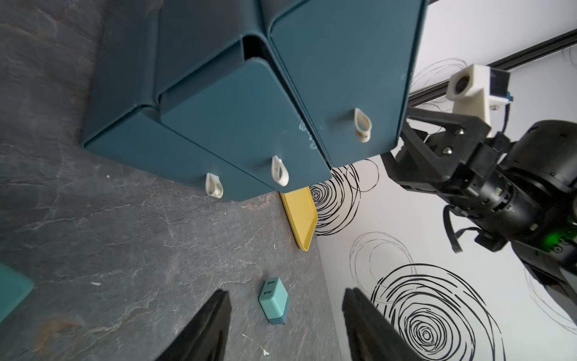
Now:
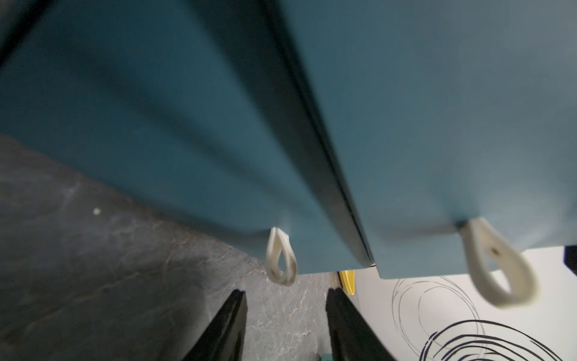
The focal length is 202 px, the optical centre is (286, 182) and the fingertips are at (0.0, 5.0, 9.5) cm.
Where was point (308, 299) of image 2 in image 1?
[254, 244]
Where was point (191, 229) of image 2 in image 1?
[157, 188]
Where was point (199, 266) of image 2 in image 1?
[162, 207]
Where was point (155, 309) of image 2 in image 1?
[139, 221]
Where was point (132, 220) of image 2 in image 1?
[124, 181]
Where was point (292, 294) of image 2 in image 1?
[237, 237]
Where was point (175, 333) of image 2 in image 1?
[151, 234]
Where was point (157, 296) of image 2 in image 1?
[140, 216]
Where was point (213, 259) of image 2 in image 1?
[172, 205]
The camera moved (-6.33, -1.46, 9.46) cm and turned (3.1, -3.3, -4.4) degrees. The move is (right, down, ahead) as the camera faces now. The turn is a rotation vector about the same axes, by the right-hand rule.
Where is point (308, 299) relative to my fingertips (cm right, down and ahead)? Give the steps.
In image 1: (254, 244)
Lens distortion: small
Without the rotation = (254, 244) rotated by (-3.1, 3.3, 4.4) degrees = (260, 253)
Disparity in x = 260 - 308 = -48 px
Pixels from centre = 260 - 286 = -26 px
Depth = (focal length × move right - pixels from centre × move ahead) / disparity = (202 × (-6.33) - (-26) × 9.46) / (-48) = (-1278.66 - (-245.96)) / (-48) = -1032.7 / (-48) = 21.5 cm
Right of the camera ≈ 2.3 cm
Down from the camera ≈ 11.6 cm
Offset = (right, down, depth) - fingertips = (2.3, 11.6, 21.5) - (0.0, 5.0, 9.5) = (2.3, 6.6, 12.0) cm
Between the fingers? no
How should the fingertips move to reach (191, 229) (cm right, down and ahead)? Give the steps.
In image 1: (157, 188)
Lens distortion: small, but non-square pixels can throw off triangulation
Estimated depth ≈ 9.9 cm
Right of the camera = (x - centre x) × depth / focal length = (191 - 286) × 9.9 / 202 = -4.7 cm
Down from the camera = (y - centre y) × depth / focal length = (229 - 182) × 9.9 / 202 = 2.3 cm
Offset = (right, down, depth) - fingertips = (-4.7, 2.3, 9.9) - (0.0, 5.0, 9.5) = (-4.7, -2.7, 0.4) cm
Between the fingers? no
